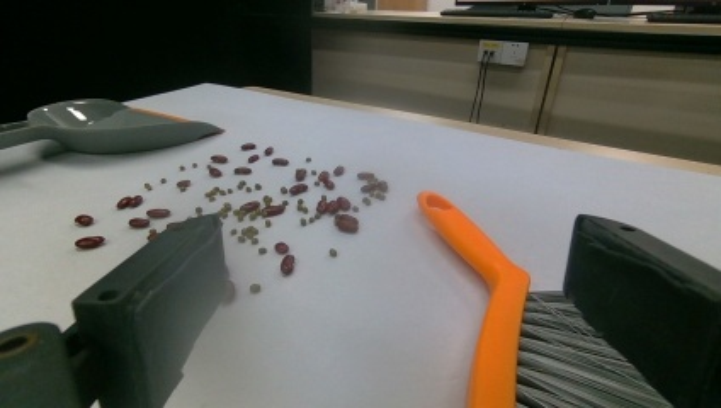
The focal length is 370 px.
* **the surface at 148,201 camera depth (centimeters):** 29.4
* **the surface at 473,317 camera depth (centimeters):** 18.9
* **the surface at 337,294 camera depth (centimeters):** 20.2
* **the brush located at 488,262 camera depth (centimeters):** 20.8
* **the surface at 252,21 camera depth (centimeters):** 120.0
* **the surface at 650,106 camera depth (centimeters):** 119.5
